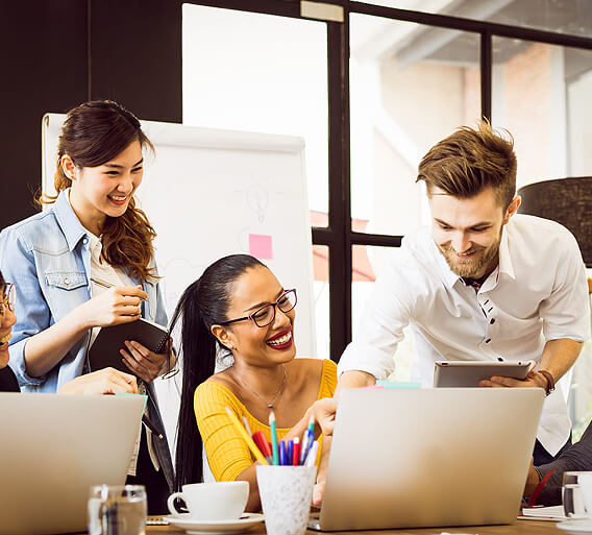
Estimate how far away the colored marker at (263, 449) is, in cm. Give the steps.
Edges: (254, 432), (271, 463)
Actual span parallel to the image plane ≈ 5.2 cm
Span in pixels = √((271 − 254)² + (463 − 432)²) = 35 px
Focal length ≈ 810 px
Depth = focal length × actual span ÷ span in pixels = 810 × 5.2 ÷ 35 = 120.3 cm
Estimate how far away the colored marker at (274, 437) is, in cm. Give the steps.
Edges: (271, 410), (276, 465)
Actual span parallel to the image plane ≈ 7.9 cm
Span in pixels = √((276 − 271)² + (465 − 410)²) = 55 px
Depth = focal length × actual span ÷ span in pixels = 810 × 7.9 ÷ 55 = 116.3 cm
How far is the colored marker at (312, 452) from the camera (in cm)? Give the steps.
Edges: (317, 441), (309, 467)
Actual span parallel to the image plane ≈ 3.9 cm
Span in pixels = √((317 − 309)² + (467 − 441)²) = 27 px
Depth = focal length × actual span ÷ span in pixels = 810 × 3.9 ÷ 27 = 117.0 cm
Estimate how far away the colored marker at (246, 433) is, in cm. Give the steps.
Edges: (225, 405), (265, 465)
Actual span parallel to the image plane ≈ 10.7 cm
Span in pixels = √((265 − 225)² + (465 − 405)²) = 72 px
Depth = focal length × actual span ÷ span in pixels = 810 × 10.7 ÷ 72 = 120.4 cm
